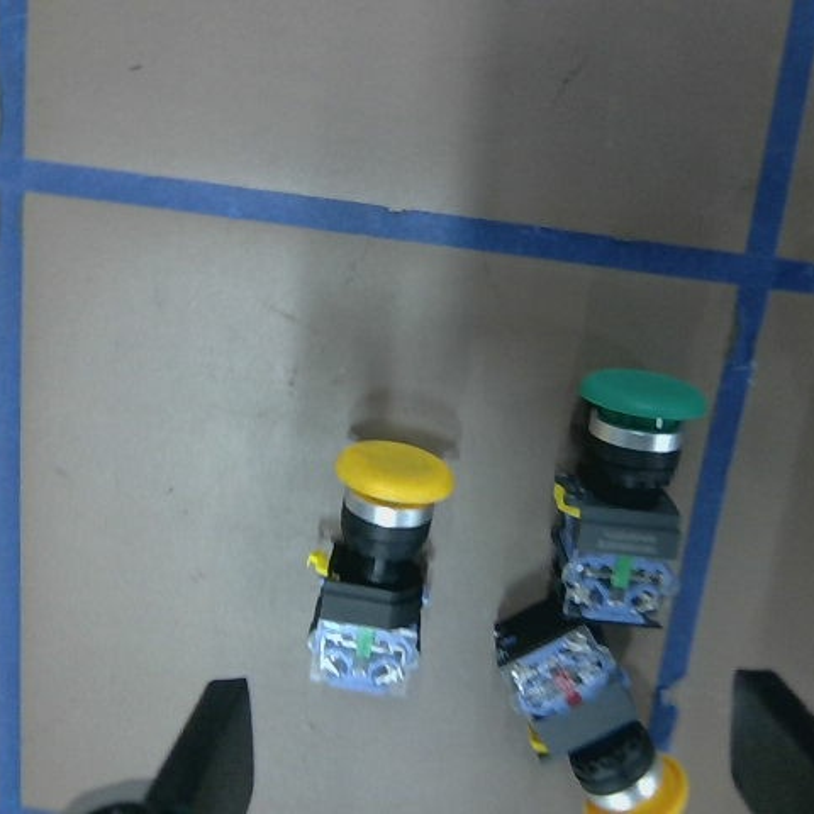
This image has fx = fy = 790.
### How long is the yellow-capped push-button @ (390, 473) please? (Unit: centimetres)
I'd guess 3.7cm.

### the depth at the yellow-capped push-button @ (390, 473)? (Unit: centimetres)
The yellow-capped push-button @ (390, 473) sits about 24.2cm away.

